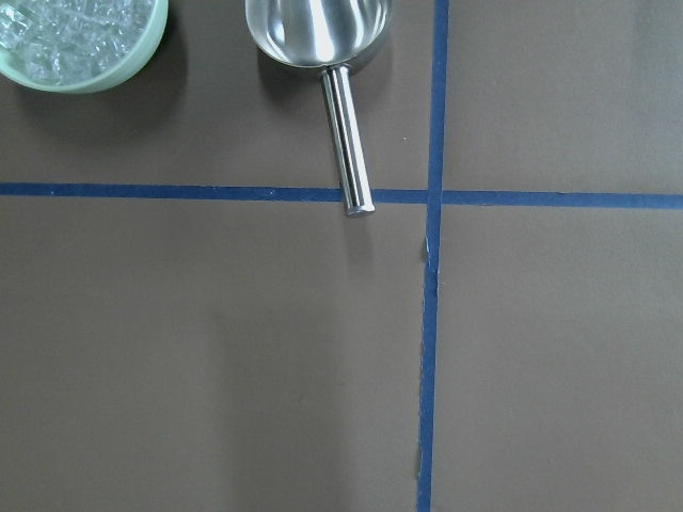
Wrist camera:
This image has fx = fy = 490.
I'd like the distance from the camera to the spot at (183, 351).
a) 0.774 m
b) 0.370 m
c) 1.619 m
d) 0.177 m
b) 0.370 m

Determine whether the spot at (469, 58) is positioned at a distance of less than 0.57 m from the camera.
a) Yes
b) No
a) Yes

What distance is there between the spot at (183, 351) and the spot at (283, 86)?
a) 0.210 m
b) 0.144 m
a) 0.210 m

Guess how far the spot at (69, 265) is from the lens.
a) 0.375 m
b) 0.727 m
a) 0.375 m

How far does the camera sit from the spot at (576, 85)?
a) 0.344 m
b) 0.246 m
a) 0.344 m

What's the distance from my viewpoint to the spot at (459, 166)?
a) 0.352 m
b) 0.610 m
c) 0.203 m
a) 0.352 m

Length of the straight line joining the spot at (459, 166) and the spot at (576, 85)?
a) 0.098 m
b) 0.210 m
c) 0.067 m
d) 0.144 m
a) 0.098 m

